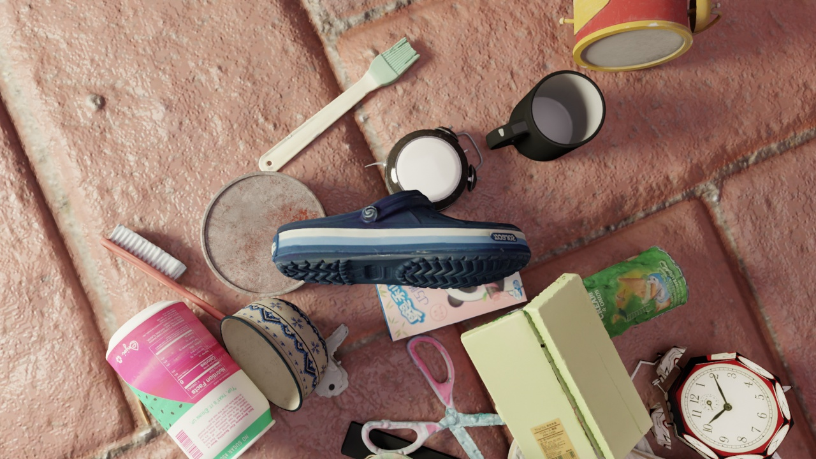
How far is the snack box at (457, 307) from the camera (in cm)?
63.6
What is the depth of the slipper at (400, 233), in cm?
56.7
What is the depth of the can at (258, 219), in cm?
61.9
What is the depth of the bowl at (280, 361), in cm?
58.7
